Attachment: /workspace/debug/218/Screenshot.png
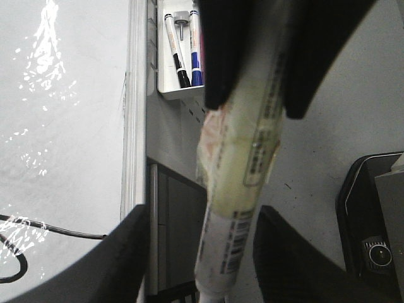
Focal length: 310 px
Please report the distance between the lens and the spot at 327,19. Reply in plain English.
6.4 centimeters.
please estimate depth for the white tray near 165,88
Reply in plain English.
The depth is 45.1 centimeters.
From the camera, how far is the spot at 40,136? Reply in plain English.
The spot at 40,136 sits about 23.6 centimeters away.
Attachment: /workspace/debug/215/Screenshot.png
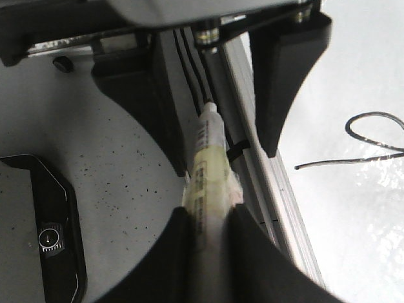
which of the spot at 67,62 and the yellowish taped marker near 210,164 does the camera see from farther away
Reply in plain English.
The spot at 67,62.
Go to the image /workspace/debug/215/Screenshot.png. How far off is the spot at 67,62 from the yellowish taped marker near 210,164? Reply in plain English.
Around 115.7 centimeters, point to point.
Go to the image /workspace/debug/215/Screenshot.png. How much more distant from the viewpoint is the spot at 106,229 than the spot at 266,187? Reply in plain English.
The gap is 70.3 centimeters.
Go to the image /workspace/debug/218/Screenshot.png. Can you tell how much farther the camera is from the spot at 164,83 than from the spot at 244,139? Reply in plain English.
by 37.3 centimeters
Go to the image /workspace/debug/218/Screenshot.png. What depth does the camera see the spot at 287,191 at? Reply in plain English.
102.8 centimeters or so.
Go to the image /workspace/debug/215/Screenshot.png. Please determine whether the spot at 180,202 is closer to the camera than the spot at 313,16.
No
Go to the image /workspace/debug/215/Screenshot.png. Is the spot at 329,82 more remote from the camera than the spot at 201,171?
Yes
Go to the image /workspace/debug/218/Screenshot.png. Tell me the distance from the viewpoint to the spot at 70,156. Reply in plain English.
Estimated at 24.4 centimeters.
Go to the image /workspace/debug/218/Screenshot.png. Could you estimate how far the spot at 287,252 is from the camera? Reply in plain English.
It's about 8.3 centimeters away.
